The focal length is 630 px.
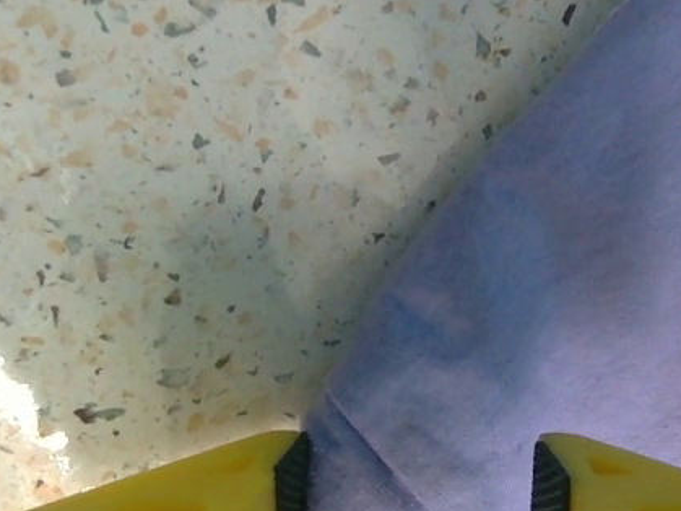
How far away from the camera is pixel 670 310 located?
0.11 metres

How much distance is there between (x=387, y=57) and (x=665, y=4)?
0.04m

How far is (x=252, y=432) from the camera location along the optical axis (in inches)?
4.07

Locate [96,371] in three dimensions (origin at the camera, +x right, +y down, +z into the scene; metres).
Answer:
(-0.034, 0.016, 0.095)

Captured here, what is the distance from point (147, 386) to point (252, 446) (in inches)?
0.82

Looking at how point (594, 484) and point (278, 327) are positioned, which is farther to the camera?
point (278, 327)

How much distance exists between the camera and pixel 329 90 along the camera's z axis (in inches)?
3.56

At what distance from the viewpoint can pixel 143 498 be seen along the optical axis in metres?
0.07

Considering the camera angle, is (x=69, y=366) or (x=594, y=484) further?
(x=69, y=366)

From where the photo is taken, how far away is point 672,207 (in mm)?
101

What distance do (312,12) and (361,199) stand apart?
2.8 cm

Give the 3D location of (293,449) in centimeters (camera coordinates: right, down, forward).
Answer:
(-0.6, 2.5, 8.5)

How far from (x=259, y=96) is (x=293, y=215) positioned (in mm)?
18

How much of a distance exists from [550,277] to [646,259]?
1.9 centimetres

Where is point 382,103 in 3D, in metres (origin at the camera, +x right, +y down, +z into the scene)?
(0.006, -0.022, 0.092)

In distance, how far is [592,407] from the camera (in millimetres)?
111

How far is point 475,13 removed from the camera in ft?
0.30

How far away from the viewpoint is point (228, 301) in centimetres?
9.6

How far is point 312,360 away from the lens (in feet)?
0.34

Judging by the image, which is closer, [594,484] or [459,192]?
[594,484]

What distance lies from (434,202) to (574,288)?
28 mm
